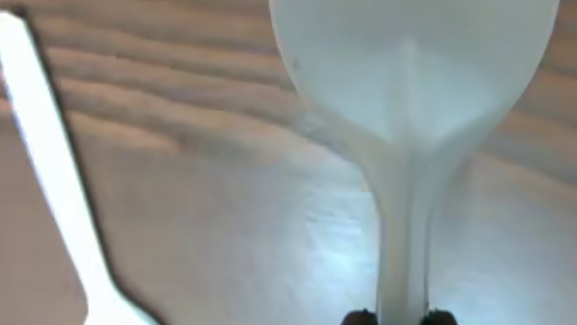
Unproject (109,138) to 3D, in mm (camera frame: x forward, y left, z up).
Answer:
(210, 62, 9)

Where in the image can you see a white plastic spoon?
(417, 9)

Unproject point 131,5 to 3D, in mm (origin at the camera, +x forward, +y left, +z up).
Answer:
(194, 51, 52)

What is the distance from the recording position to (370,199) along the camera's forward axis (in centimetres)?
19.5

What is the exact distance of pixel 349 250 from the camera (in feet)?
0.67

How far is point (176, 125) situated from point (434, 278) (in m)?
0.11

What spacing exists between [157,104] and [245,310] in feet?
0.28

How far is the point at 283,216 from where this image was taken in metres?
0.20

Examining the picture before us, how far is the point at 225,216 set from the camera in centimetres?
21.0

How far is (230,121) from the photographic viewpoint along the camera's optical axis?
0.20m

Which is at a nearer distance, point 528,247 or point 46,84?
point 528,247

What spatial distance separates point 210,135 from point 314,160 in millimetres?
37

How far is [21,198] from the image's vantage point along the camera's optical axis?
22.6 centimetres

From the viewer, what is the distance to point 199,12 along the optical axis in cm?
18.9

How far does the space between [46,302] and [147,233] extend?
53 mm

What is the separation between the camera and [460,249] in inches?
7.61

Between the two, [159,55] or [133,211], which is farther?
[133,211]
